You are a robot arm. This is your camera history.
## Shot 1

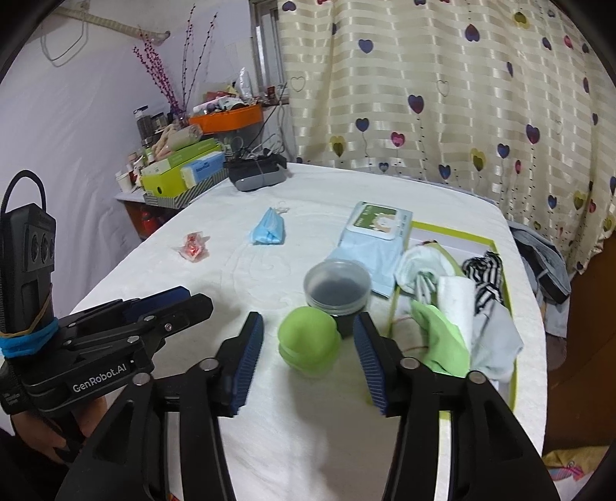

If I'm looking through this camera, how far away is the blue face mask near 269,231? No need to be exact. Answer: About 38 centimetres.
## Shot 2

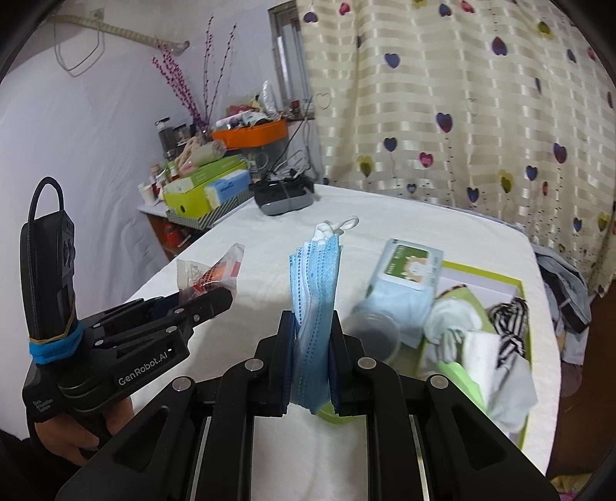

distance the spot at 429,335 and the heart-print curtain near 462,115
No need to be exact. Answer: About 60 centimetres.
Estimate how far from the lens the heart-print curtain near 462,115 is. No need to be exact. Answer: About 46 centimetres.
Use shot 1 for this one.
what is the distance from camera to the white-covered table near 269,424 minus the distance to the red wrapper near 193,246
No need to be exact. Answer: About -20 centimetres.
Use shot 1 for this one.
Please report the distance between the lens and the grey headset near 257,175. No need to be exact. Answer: About 55 centimetres.
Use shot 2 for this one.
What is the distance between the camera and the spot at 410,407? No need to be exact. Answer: About 6 centimetres.
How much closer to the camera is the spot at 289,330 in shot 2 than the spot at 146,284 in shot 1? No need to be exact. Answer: 24 centimetres.
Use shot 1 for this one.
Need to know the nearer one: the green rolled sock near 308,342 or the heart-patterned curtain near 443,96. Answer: The green rolled sock.
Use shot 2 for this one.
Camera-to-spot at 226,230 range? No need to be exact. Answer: About 56 centimetres.
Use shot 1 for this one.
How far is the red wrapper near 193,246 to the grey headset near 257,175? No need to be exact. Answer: About 27 centimetres.
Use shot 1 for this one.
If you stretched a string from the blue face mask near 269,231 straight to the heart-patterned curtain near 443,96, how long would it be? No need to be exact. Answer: About 61 centimetres.
